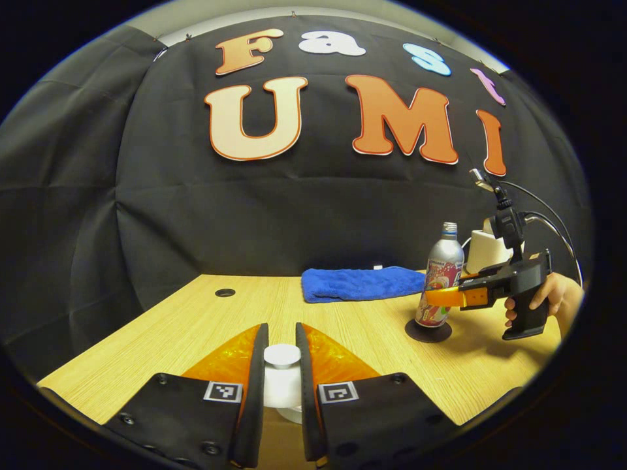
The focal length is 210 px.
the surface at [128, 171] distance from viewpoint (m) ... 0.43
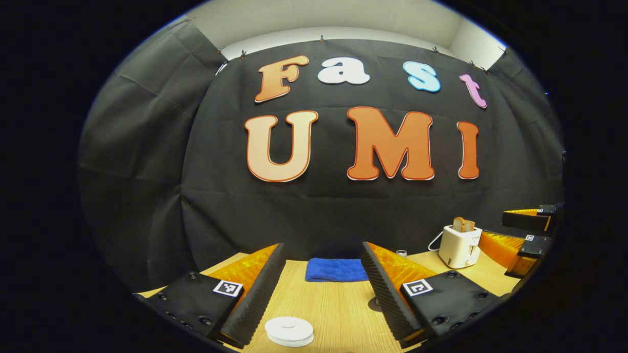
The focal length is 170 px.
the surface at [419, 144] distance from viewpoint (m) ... 0.51
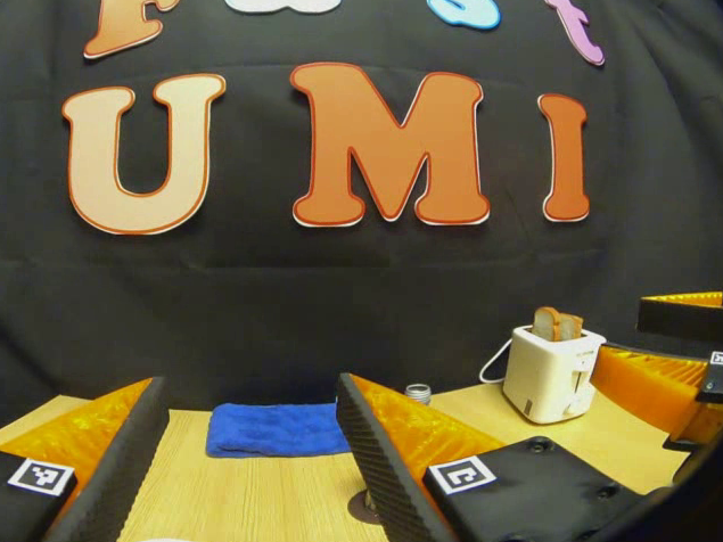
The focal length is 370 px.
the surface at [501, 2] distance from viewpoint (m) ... 0.60
